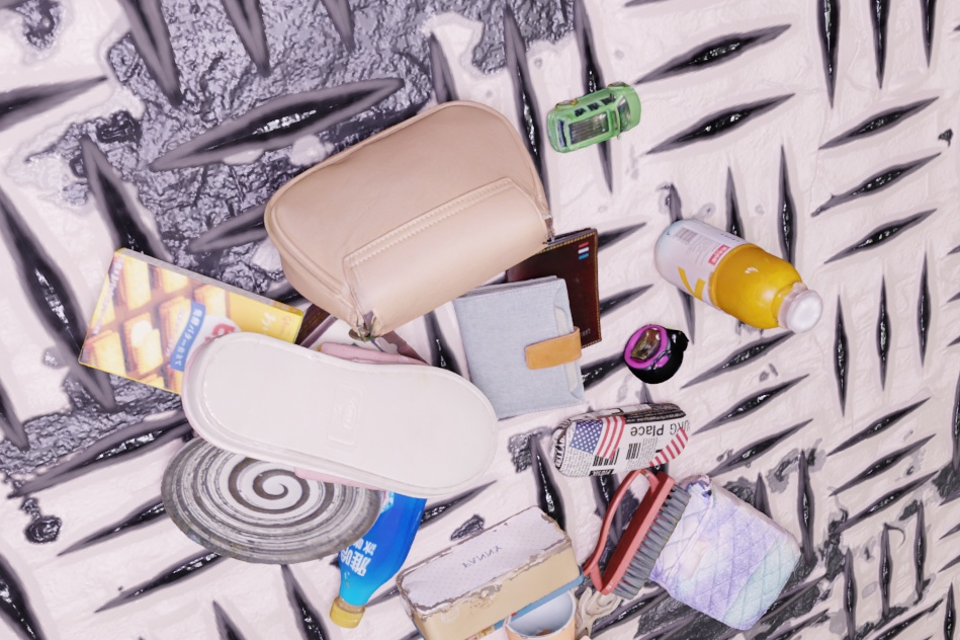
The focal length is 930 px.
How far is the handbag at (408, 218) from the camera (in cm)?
70.6
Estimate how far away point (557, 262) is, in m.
0.86
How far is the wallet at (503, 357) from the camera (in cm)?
83.9
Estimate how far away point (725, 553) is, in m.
1.04
